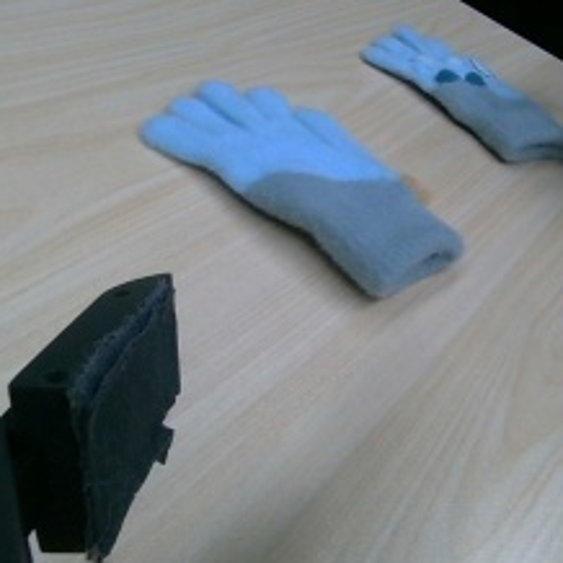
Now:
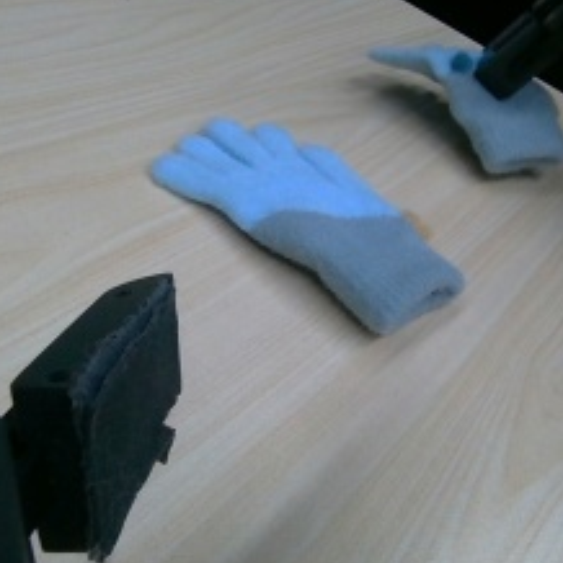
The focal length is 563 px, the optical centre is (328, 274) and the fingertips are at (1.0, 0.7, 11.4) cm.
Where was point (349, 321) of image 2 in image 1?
[346, 284]
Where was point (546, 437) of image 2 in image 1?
[546, 402]
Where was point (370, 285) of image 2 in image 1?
[367, 247]
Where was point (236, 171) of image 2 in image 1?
[230, 133]
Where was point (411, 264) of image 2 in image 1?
[410, 227]
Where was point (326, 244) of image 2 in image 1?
[322, 205]
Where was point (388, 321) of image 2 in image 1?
[386, 283]
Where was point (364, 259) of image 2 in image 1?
[361, 221]
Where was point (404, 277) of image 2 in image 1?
[402, 240]
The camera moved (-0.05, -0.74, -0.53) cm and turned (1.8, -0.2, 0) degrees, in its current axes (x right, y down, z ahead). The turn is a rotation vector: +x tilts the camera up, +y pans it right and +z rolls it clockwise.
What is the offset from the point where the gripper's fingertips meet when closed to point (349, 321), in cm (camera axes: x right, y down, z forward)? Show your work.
Match in image 1: (346, 284)
Lens distortion: small
Without the rotation = (346, 284) rotated by (-1.8, 0.2, 0) degrees = (348, 302)
Shift in y = 302 - 321 = -19 px
Pixels from centre = 302 - 274 = 28 px
Depth = (focal length × move down - pixels from centre × move ahead) / shift = (563 × (-0.74) - 28 × (-0.53)) / (-19) = (-416.62 - (-14.84)) / (-19) = -401.78 / (-19) = 21.1 cm
Right of the camera = (x - centre x) × depth / focal length = (349 - 328) × 21.1 / 563 = 0.8 cm
Down from the camera = (y - centre y) × depth / focal length = (321 - 274) × 21.1 / 563 = 1.8 cm
From the fingertips = (right, down, depth) - fingertips = (0.8, 1.8, 21.1) - (1.0, 0.7, 11.4) = (-0.2, 1.1, 9.7) cm
Between the fingers? no
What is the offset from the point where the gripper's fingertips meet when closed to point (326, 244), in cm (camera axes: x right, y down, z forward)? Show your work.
Match in image 1: (322, 205)
Lens distortion: small
Without the rotation = (322, 205) rotated by (-1.8, 0.2, 0) degrees = (324, 223)
Shift in y = 223 - 244 = -21 px
Pixels from centre = 223 - 274 = -51 px
Depth = (focal length × move down - pixels from centre × move ahead) / shift = (563 × (-0.74) - (-51) × (-0.53)) / (-21) = (-416.62 - 27.03) / (-21) = -443.65 / (-21) = 21.1 cm
Right of the camera = (x - centre x) × depth / focal length = (326 - 328) × 21.1 / 563 = -0.1 cm
Down from the camera = (y - centre y) × depth / focal length = (244 - 274) × 21.1 / 563 = -1.1 cm
From the fingertips = (right, down, depth) - fingertips = (-0.1, -1.1, 21.1) - (1.0, 0.7, 11.4) = (-1.1, -1.8, 9.7) cm
Between the fingers? no
